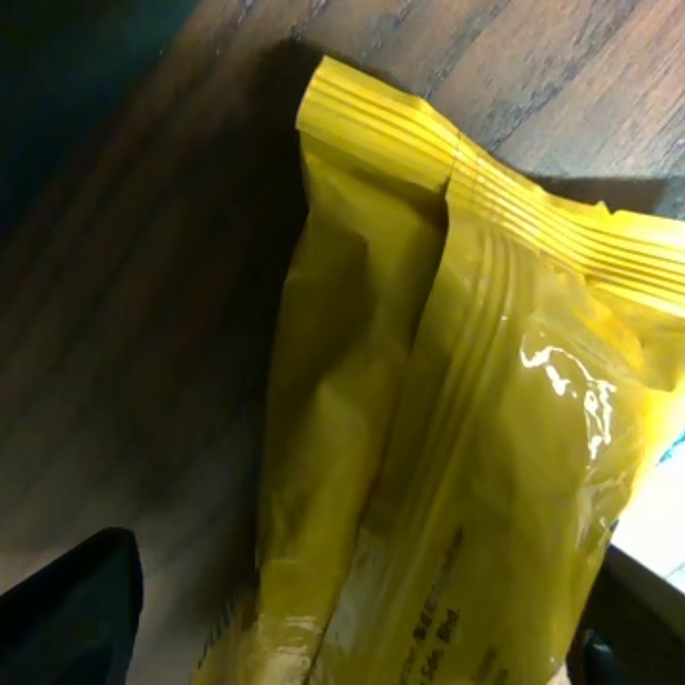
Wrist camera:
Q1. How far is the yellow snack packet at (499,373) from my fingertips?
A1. 0.046 meters.

